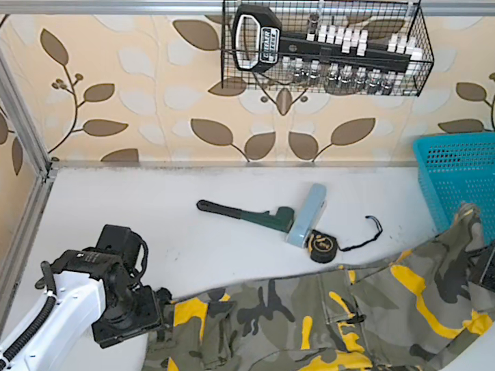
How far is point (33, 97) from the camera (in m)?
1.119
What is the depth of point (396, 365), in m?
0.881
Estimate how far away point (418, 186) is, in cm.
118.8
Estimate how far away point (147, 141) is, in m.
1.214
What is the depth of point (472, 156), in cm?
117.7
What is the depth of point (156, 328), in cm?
78.4
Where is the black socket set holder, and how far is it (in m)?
(259, 43), 0.866 m
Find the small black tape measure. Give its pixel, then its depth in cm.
(321, 247), 103.9 cm
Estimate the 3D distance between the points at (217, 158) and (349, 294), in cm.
50.2
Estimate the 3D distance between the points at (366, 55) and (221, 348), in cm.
55.7
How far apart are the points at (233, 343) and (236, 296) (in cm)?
9.5
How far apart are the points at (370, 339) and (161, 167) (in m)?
0.639
